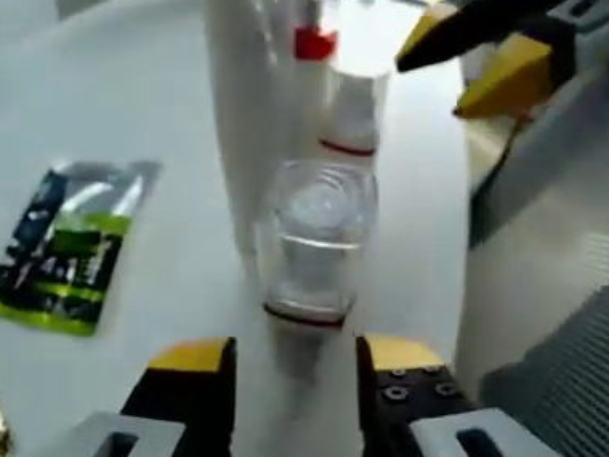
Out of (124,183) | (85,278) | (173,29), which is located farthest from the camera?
(173,29)

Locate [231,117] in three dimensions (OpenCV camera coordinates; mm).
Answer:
(-25, -37, 109)

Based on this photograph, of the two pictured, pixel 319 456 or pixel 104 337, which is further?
pixel 104 337

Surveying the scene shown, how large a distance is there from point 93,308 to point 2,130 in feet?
1.156

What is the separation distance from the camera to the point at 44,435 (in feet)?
0.400

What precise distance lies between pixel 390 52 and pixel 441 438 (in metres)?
0.515

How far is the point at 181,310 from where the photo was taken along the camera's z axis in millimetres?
186

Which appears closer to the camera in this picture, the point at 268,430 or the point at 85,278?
the point at 268,430

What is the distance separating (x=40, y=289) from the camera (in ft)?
0.589

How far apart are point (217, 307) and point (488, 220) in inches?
8.36

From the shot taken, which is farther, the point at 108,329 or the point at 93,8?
the point at 93,8

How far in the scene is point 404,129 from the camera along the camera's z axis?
0.314 metres

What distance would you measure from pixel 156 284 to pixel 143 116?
8.37 inches

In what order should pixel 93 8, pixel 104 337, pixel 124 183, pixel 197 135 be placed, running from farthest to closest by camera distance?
pixel 93 8 > pixel 197 135 > pixel 124 183 > pixel 104 337

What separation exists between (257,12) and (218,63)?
2.0cm

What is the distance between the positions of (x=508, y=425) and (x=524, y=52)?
0.419ft

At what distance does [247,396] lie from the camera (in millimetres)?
157

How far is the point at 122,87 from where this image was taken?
1.200 feet

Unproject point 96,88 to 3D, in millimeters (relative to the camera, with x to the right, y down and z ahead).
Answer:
(-279, -182, 368)

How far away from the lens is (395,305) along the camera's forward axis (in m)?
0.195

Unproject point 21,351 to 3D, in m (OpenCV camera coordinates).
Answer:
(-0.176, 0.086, 0.151)

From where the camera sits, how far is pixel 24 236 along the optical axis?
0.669 ft

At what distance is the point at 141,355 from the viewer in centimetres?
16.6
